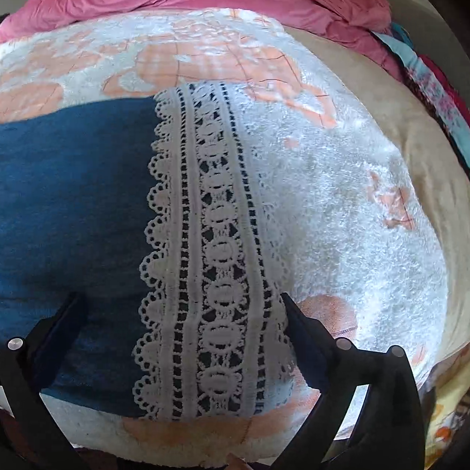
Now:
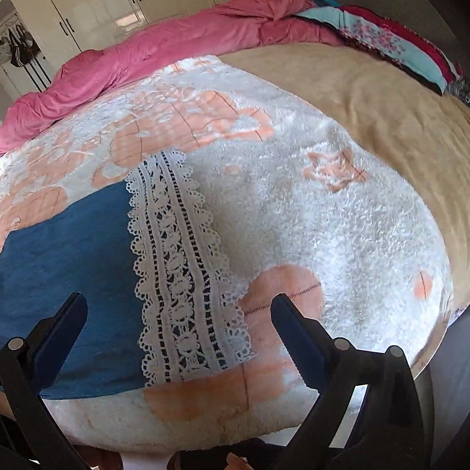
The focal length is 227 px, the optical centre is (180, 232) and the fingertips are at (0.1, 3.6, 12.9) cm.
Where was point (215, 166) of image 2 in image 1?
[274, 131]
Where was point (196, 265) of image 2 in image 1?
[256, 269]
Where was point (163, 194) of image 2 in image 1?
[214, 137]
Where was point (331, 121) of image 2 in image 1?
[396, 151]
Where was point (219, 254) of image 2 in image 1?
[279, 259]
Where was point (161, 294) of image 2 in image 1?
[187, 292]
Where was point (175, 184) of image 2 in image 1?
[234, 132]
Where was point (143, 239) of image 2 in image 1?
[169, 191]
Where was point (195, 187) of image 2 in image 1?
[262, 148]
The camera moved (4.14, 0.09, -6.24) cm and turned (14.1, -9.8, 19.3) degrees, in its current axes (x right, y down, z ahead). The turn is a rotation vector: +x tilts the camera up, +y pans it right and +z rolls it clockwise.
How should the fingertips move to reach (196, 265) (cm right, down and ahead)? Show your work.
In image 1: (256, 269)
Lens distortion: small
Corrected for the turn = (256, 269) rotated by (-14.1, 9.8, -19.3) degrees = (328, 295)
Shift in x = 328 − 196 = 132 px
Pixels from centre = 328 − 180 = 148 px
Depth = (focal length × move right − pixels from centre × move ahead) ÷ shift = (227 × 4.14 − 148 × (-6.24)) ÷ 132 = (939.78 − (-923.52)) ÷ 132 = 1863.3 ÷ 132 = 14.1 cm
Right of the camera = (x − centre x) × depth ÷ focal length = (196 − 180) × 14.1 ÷ 227 = 1.0 cm
Down from the camera = (y − centre y) × depth ÷ focal length = (265 − 232) × 14.1 ÷ 227 = 2.0 cm
Offset = (right, down, depth) − fingertips = (1.0, 2.0, 14.1) − (0.1, 3.6, 12.9) = (0.9, -1.6, 1.2) cm
Is that point where the fingertips would close? no
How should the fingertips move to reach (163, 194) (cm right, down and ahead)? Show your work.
In image 1: (214, 137)
Lens distortion: small
Corrected for the turn = (214, 137) rotated by (-14.1, 9.8, -19.3) degrees = (227, 183)
Shift in x = 227 − 163 = 64 px
Pixels from centre = 227 − 180 = 47 px
Depth = (focal length × move right − pixels from centre × move ahead) ÷ shift = (227 × 4.14 − 47 × (-6.24)) ÷ 64 = (939.78 − (-293.28)) ÷ 64 = 1233.06 ÷ 64 = 19.3 cm
Right of the camera = (x − centre x) × depth ÷ focal length = (163 − 180) × 19.3 ÷ 227 = -1.4 cm
Down from the camera = (y − centre y) × depth ÷ focal length = (194 − 232) × 19.3 ÷ 227 = -3.2 cm
Offset = (right, down, depth) − fingertips = (-1.4, -3.2, 19.3) − (0.1, 3.6, 12.9) = (-1.5, -6.8, 6.4) cm
Is that point where the fingertips would close? no
